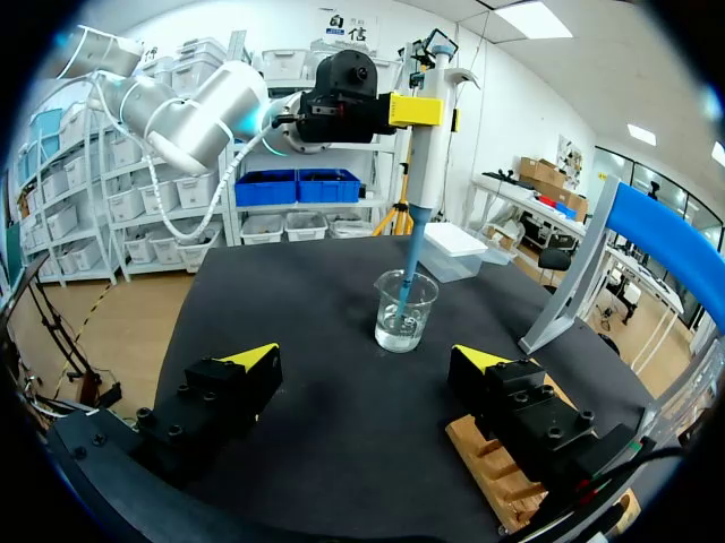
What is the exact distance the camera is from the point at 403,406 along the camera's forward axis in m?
0.21

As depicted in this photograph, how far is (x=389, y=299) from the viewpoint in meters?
0.24

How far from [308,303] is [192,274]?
5.889 feet

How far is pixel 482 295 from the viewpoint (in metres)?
0.39

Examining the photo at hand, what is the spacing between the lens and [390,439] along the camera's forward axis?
17.7cm

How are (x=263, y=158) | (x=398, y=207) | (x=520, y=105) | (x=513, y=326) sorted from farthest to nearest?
(x=520, y=105) → (x=263, y=158) → (x=398, y=207) → (x=513, y=326)

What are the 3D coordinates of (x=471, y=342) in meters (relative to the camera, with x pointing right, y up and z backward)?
(0.143, -0.106, -0.293)

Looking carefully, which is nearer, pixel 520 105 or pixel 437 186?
pixel 437 186

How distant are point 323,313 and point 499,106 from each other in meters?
3.17

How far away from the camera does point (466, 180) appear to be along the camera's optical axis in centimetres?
251.4

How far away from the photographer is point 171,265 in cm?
140.8

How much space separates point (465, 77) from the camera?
5.07 inches

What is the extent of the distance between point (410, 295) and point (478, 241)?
0.26 m

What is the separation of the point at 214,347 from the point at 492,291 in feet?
1.50

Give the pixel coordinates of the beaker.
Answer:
(404,311)

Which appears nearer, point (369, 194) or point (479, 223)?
point (369, 194)

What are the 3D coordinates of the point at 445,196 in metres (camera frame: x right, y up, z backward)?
(0.889, 0.778, -2.545)

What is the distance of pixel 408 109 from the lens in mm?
150
